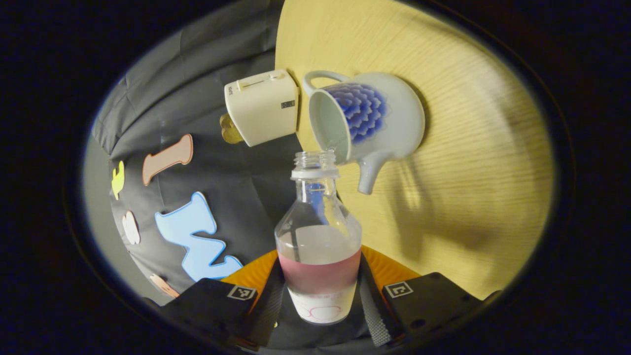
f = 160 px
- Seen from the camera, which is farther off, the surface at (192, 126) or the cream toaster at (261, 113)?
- The surface at (192, 126) is the farther one.
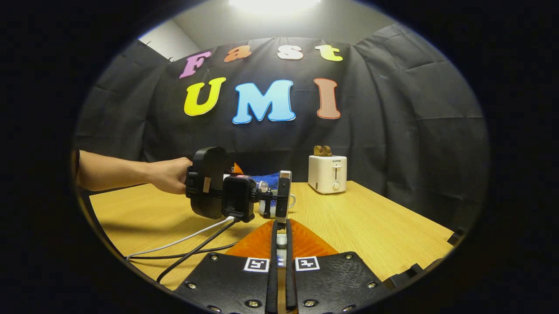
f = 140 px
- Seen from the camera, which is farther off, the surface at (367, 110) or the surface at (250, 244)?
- The surface at (367, 110) is the farther one.
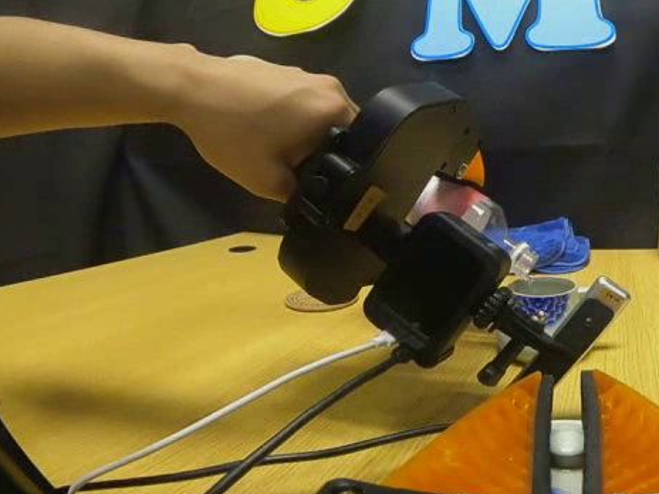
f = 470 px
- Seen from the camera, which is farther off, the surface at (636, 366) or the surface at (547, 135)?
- The surface at (547, 135) is the farther one.
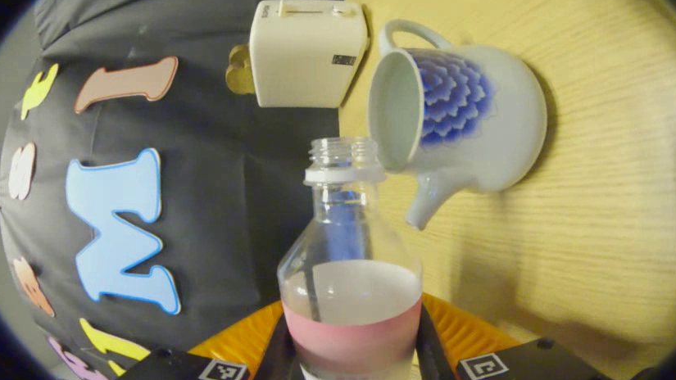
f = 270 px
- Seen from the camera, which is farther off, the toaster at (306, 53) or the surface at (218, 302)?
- The surface at (218, 302) is the farther one.
